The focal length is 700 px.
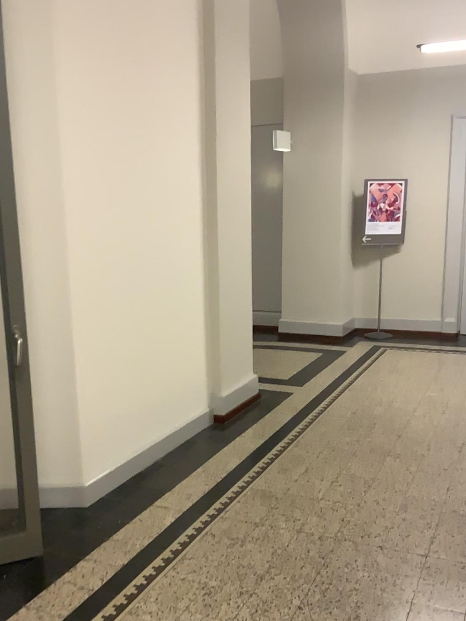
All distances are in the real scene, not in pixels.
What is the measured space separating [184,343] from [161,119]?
1458 mm

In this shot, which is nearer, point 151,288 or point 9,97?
point 9,97

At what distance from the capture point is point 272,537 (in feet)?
10.6

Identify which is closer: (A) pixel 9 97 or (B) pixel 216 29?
(A) pixel 9 97

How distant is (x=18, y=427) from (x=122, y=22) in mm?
2225

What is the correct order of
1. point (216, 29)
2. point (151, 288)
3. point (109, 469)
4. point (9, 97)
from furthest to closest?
point (216, 29)
point (151, 288)
point (109, 469)
point (9, 97)

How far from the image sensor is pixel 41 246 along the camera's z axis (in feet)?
11.4

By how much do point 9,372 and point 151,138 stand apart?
1849 millimetres

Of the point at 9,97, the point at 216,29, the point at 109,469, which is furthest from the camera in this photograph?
the point at 216,29

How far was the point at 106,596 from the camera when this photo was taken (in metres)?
2.71

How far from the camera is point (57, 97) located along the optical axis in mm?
3376

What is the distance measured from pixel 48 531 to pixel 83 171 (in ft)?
5.81

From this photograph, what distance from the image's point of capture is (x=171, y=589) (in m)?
2.78

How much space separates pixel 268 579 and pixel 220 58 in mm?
3490

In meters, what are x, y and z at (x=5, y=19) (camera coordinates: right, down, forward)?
(-1.04, -1.33, 3.22)

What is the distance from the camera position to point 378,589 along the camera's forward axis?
2.77 meters

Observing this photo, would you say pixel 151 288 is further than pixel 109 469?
Yes

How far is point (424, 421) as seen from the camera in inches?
192

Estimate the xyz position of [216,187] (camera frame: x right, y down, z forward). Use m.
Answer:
(-0.11, -0.86, 4.92)

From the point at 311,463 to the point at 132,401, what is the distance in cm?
113

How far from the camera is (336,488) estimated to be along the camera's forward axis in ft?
12.4

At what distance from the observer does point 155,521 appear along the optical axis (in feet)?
11.1

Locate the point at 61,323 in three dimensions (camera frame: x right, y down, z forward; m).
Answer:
(-0.87, 0.07, 3.51)
